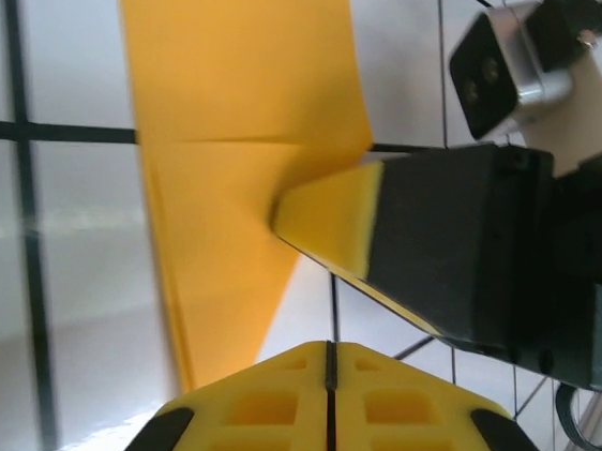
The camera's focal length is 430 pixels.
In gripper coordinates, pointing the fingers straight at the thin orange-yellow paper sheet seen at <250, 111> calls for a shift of 2.7 cm left and 3.9 cm up.
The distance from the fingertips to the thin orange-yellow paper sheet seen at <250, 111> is 8.4 cm.
